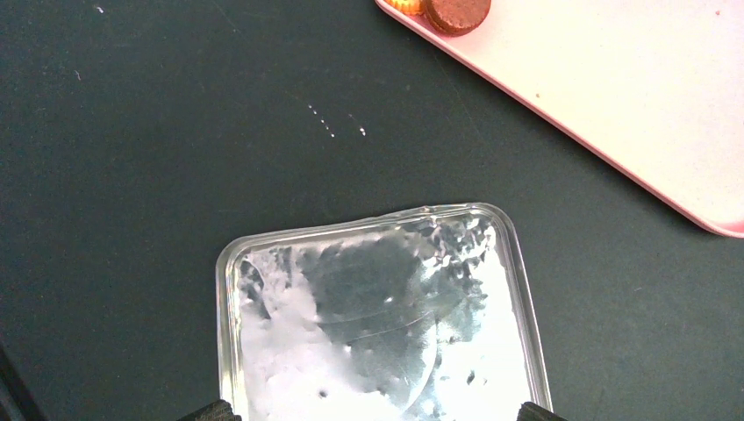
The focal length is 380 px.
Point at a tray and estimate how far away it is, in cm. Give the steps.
Location: (378, 326)
Endpoints: (217, 327), (532, 309)
Apparent size = √((532 - 217)² + (327 - 309)²) = 316 px
Physical size ≈ 19.4 cm
Depth = focal length · physical size / apparent size = 380 · 19.4 / 316 = 23.3 cm
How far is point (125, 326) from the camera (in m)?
0.25
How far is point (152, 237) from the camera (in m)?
0.26
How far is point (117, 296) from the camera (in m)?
0.25
